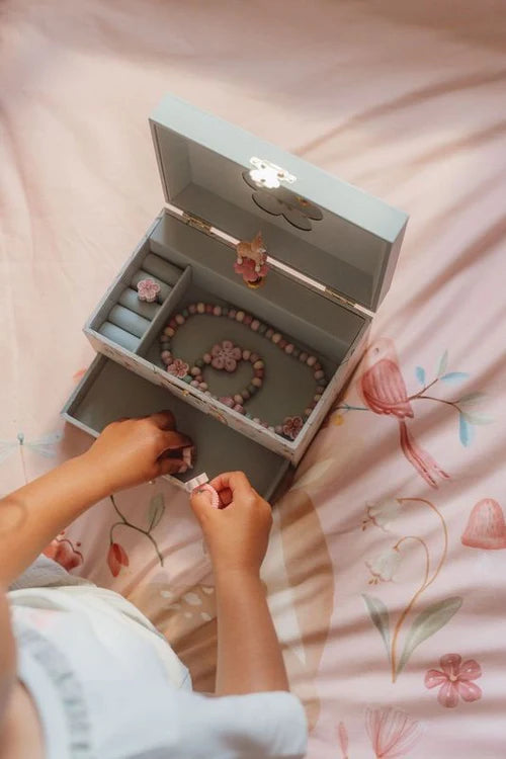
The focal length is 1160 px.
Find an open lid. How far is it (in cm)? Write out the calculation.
Position in the image: (277, 201)
Edges: (150, 120), (393, 270)
Span in the image = sqrt((393 - 150)^2 + (270 - 120)^2) = 286 px
Real span ≈ 17.1 cm
Depth = focal length * real span / span in the image = 1160 * 17.1 / 286 = 69.4 cm
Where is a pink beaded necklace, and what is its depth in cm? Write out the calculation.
Position in the image: (235, 356)
Edges: (166, 326), (316, 403)
Span in the image = sqrt((316 - 166)^2 + (403 - 326)^2) = 169 px
Real span ≈ 11.6 cm
Depth = focal length * real span / span in the image = 1160 * 11.6 / 169 = 79.6 cm
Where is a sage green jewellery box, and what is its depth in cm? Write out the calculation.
Position in the image: (239, 300)
Edges: (181, 482), (284, 154)
Span in the image = sqrt((284 - 181)^2 + (482 - 154)^2) = 344 px
Real span ≈ 22.5 cm
Depth = focal length * real span / span in the image = 1160 * 22.5 / 344 = 75.9 cm
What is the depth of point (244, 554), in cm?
70.6
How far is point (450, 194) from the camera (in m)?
0.792
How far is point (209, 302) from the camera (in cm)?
80.8
